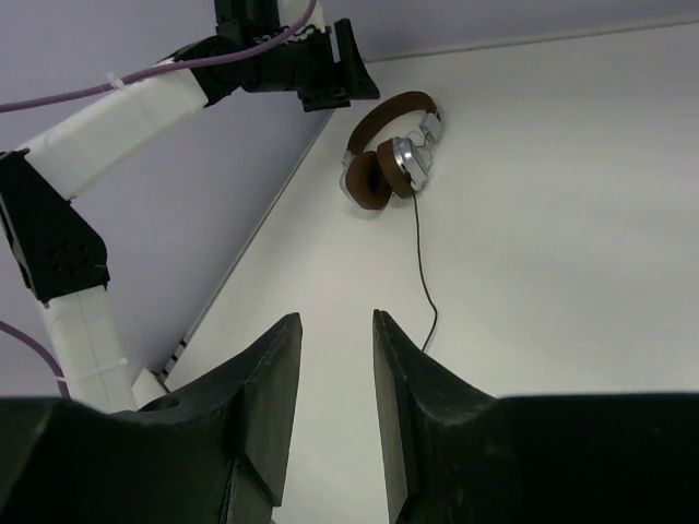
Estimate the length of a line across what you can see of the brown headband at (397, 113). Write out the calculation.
Actual span ≈ 14.3 cm
Endpoints: (348, 140), (429, 97)
Span in pixels = √((429 - 348)² + (140 - 97)²) = 92 px
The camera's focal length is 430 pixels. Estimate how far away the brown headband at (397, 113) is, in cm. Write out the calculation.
Distance = focal length × actual span / span in pixels = 430 × 14.3 / 92 = 66.8 cm
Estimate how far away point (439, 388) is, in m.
0.082
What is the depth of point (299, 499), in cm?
46.8
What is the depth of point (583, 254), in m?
0.413
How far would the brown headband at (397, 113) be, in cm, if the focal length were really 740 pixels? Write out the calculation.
Distance = focal length × actual span / span in pixels = 740 × 14.3 / 92 = 115.0 cm
